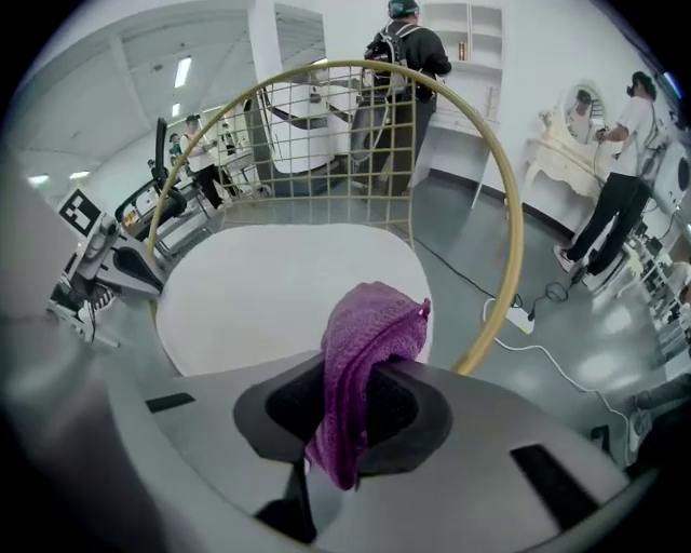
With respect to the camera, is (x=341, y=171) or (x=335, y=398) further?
(x=341, y=171)

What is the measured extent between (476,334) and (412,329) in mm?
739

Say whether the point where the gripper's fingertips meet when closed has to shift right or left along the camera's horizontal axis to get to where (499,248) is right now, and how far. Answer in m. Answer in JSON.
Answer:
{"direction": "right", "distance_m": 1.038}

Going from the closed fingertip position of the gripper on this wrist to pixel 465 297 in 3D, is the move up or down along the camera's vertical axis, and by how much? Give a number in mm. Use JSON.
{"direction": "down", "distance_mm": 68}

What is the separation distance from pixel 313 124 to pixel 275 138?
1.116 feet

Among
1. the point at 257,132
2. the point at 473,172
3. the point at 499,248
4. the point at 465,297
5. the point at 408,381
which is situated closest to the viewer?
the point at 408,381

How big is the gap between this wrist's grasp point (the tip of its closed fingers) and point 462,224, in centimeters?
135.5

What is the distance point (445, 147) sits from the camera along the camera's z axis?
4.524ft

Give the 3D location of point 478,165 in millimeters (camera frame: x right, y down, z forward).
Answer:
(1391, -1129, 1271)

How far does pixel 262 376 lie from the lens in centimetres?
6.4

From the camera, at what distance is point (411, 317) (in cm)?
8.1

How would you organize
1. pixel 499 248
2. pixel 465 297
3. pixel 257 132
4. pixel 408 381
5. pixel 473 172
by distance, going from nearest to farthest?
pixel 408 381, pixel 465 297, pixel 499 248, pixel 257 132, pixel 473 172

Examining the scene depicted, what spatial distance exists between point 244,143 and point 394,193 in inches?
75.54

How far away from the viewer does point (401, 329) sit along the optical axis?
78mm

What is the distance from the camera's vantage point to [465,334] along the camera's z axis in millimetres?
576

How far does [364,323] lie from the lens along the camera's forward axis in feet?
0.258

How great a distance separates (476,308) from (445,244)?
0.447 metres

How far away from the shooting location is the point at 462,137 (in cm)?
119.3

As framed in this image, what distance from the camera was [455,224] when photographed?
1.062 metres

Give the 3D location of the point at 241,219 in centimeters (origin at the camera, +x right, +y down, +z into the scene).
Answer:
(-101.4, -50.3, 137.0)

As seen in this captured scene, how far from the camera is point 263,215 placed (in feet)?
4.450

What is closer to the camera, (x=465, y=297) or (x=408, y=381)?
(x=408, y=381)

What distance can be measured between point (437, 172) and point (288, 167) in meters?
1.650

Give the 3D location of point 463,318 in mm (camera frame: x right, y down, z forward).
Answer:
(514, 202, 622)

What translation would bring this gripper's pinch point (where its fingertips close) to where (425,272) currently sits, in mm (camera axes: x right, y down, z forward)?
(414, -51, 695)

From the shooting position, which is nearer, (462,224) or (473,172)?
(462,224)

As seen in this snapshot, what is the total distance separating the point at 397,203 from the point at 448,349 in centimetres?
114.0
